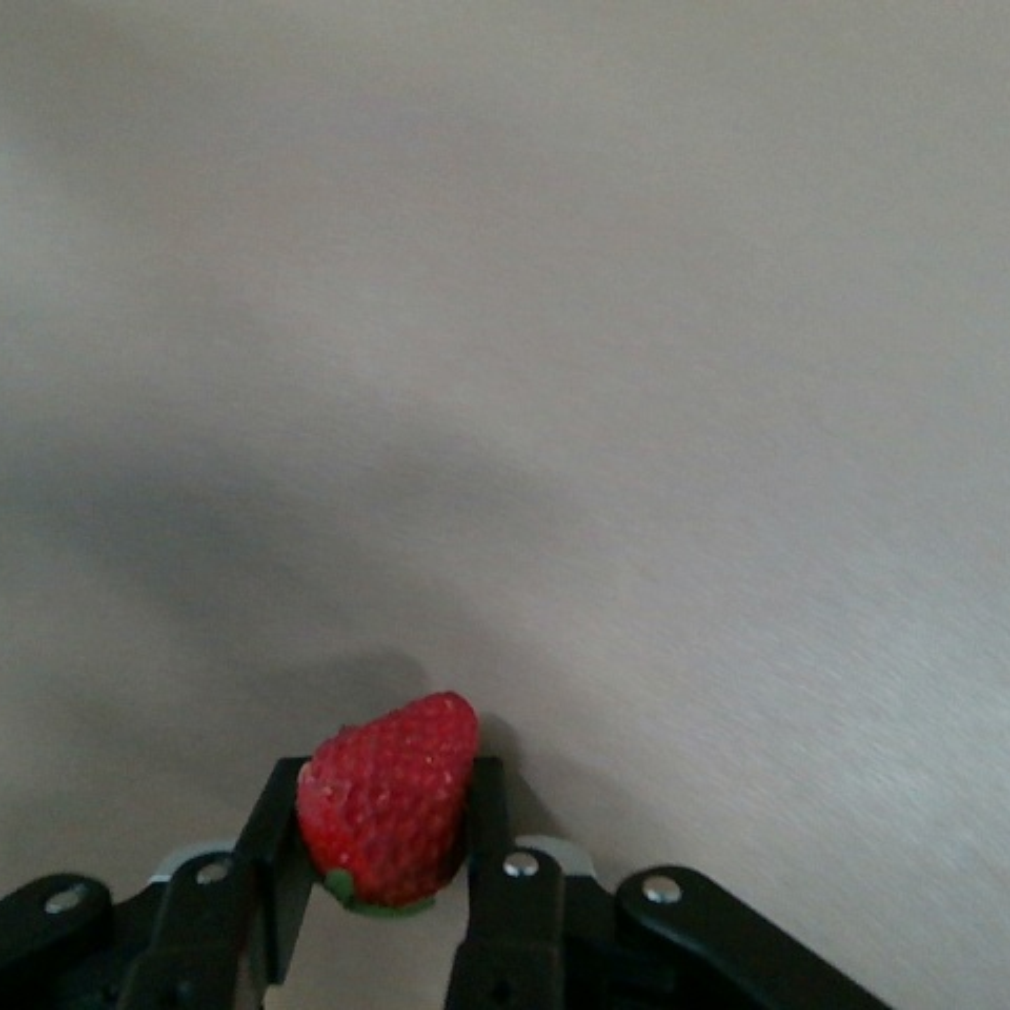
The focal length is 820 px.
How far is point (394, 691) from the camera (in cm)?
16.1
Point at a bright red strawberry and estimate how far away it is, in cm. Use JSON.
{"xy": [388, 800], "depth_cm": 13.2}
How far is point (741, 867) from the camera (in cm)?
14.6
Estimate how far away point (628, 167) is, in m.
0.16
